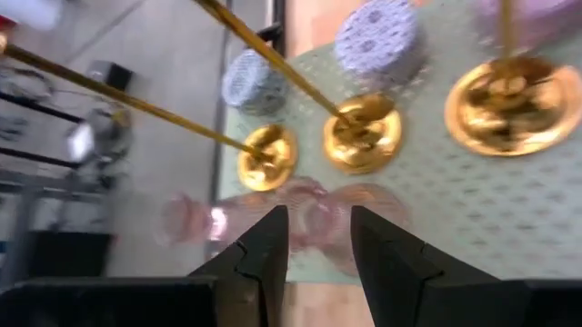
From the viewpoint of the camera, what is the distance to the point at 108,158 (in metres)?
2.727

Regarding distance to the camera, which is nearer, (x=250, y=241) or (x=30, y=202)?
(x=250, y=241)

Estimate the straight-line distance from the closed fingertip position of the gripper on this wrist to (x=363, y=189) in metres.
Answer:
0.121

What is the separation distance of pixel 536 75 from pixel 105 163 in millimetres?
3276

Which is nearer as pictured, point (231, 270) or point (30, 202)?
point (231, 270)

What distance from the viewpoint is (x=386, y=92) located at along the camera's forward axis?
23.2 centimetres

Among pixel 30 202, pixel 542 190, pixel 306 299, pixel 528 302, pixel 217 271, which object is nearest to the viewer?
pixel 528 302

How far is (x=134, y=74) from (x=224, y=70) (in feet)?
4.589

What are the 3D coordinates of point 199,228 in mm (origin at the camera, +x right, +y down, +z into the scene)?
(-68, 45, 213)

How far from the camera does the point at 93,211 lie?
272.3cm

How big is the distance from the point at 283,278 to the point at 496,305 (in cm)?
6.2

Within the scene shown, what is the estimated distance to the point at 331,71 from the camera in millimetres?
268

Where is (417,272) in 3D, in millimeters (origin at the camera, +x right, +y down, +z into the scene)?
(26, 22, 60)

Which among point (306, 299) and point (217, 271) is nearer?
point (217, 271)

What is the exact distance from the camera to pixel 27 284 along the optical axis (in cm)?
3.5

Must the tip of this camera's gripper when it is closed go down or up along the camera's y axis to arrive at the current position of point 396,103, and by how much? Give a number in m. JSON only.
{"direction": "up", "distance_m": 0.068}

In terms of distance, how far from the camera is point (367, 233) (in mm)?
86

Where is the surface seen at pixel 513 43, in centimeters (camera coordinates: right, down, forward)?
(13.3, -7.4, 17.5)

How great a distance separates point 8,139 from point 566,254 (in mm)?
5251

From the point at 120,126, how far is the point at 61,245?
1190 mm

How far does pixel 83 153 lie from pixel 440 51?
129.01 inches

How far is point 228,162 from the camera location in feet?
1.038

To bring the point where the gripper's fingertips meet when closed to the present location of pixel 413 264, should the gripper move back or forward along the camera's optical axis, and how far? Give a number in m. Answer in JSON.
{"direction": "back", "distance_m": 0.046}

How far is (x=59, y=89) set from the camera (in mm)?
3261

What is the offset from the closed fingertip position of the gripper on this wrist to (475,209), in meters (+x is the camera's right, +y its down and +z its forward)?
(0.102, 0.007, 0.070)

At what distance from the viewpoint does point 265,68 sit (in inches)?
10.24

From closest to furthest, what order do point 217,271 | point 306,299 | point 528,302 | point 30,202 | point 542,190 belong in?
point 528,302 → point 217,271 → point 542,190 → point 306,299 → point 30,202
